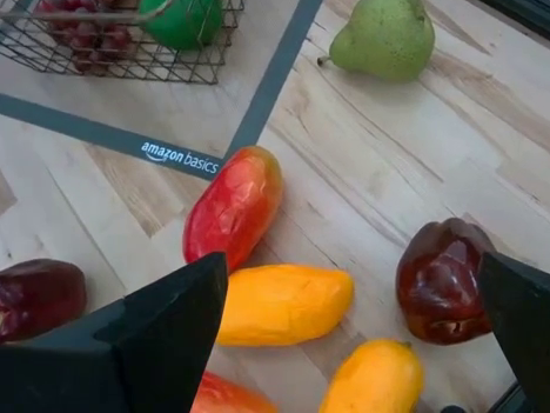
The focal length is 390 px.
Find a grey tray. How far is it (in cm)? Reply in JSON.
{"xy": [280, 72], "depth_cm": 40.1}
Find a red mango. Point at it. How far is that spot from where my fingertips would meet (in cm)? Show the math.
Where the fingertips would meet: pixel (356, 269), depth ≈ 10.9 cm
Red mango: pixel (233, 206), depth ≈ 29.4 cm
Forward = object depth − fingertip depth = 29.4 − 10.9 = 18.5 cm
Right of the fingertips ≈ -7.6 cm
Down from the fingertips ≈ -1.6 cm
Straight-line distance = √(forward² + right² + down²) = √(18.5² + (-7.6)² + (-1.6)²) = 20.1 cm
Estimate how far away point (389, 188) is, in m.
0.337
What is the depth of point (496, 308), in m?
0.097
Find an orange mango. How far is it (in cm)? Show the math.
Pixel: (280, 304)
Edge pixels: (285, 264), (285, 344)
Apparent size = 344 − 264 = 80 px
True size ≈ 5.6 cm
Depth = focal length × true size / apparent size = 390 × 5.6 / 80 = 27.3 cm
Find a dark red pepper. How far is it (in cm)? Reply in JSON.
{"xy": [444, 284], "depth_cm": 23.8}
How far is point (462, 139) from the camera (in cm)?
34.1
